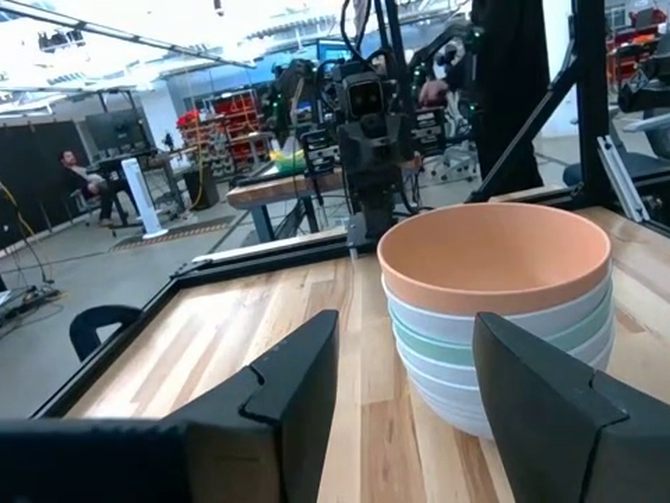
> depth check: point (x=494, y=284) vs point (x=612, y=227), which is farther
point (x=612, y=227)
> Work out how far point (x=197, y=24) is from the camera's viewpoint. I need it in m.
5.04
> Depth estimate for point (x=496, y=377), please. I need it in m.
0.09
